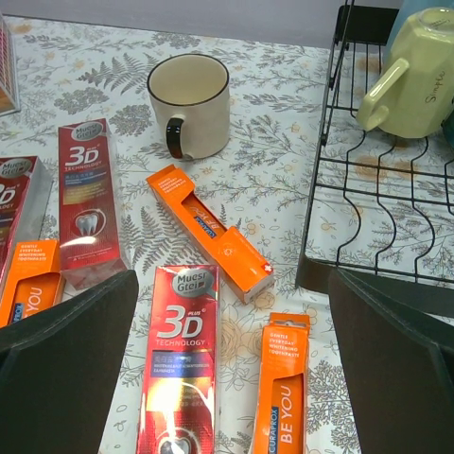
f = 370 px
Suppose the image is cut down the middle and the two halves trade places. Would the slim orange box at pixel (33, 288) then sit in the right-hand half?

yes

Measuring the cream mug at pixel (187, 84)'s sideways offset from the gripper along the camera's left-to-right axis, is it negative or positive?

negative

